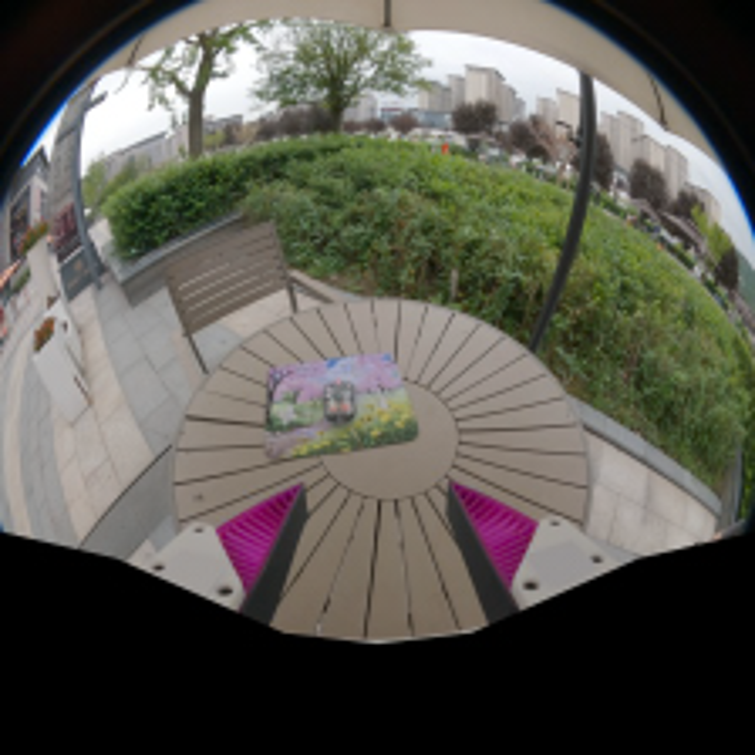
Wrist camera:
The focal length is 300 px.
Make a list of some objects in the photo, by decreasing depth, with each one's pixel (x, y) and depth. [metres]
1. brown slatted chair: [240, 264], 1.013 m
2. colorful floral placemat: [362, 402], 0.560 m
3. small metallic object: [338, 399], 0.542 m

